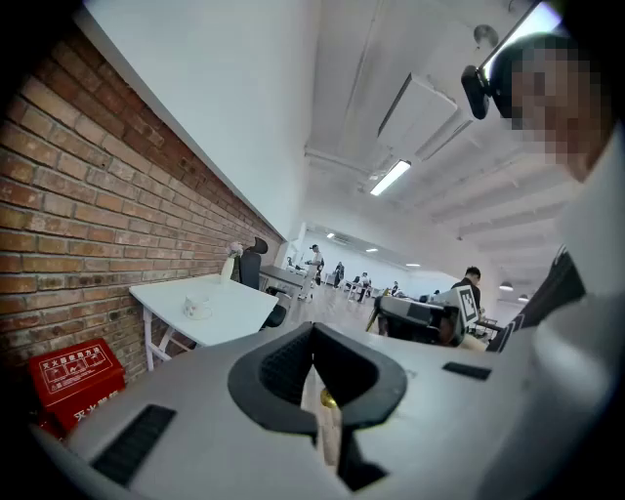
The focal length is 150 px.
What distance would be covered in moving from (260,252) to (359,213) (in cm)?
307.5

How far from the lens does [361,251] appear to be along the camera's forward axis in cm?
511.6

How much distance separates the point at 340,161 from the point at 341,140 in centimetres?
42.6

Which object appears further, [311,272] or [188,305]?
[311,272]

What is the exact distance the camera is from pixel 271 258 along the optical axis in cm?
325.6

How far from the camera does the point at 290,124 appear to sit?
1.255 metres

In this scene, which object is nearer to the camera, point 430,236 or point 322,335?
point 322,335

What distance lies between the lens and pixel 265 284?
10.413 ft

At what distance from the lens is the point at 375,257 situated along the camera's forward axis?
507.2 cm

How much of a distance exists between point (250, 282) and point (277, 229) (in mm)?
1070

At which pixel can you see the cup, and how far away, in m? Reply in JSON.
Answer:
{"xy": [196, 310], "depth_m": 0.479}

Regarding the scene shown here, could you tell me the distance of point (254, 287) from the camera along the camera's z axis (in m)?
1.692

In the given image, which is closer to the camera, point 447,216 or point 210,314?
point 210,314

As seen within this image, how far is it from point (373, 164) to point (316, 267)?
299.3cm

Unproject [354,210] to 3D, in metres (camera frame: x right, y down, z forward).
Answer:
(1.151, -1.067, 3.856)

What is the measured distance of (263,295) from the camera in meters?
1.139

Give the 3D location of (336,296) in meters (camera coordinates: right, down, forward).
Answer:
(0.878, 1.734, 5.268)

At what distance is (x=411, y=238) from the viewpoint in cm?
389.5
